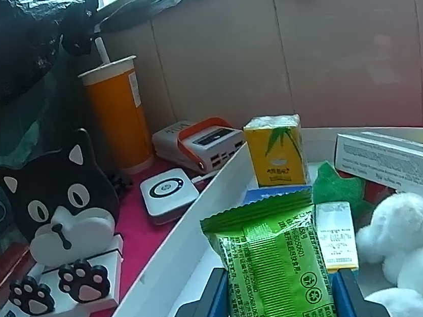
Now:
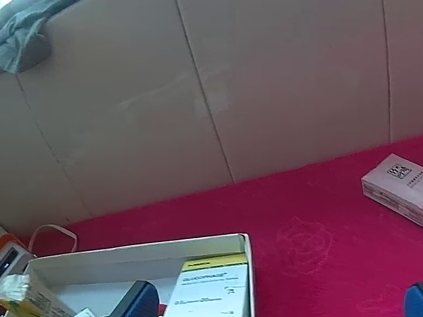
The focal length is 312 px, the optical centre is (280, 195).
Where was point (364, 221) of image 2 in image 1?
out of view
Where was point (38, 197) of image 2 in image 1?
[248, 102]
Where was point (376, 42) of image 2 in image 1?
out of view
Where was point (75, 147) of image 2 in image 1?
[309, 64]
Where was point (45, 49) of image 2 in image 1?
out of view
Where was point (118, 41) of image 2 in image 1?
out of view
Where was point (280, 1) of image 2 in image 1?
out of view
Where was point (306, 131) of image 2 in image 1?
out of view
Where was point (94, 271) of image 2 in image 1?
[325, 147]
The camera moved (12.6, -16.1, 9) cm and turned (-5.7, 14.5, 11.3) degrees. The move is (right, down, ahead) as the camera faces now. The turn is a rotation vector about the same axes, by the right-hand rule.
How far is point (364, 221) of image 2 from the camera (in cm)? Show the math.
Match in image 1: out of view, so can't triangulate
Depth by eye: about 27.0 cm
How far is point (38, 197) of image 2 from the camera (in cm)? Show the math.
Match in image 1: (248, 102)
Lens distortion: too large to triangulate
Depth by eye: about 31.2 cm
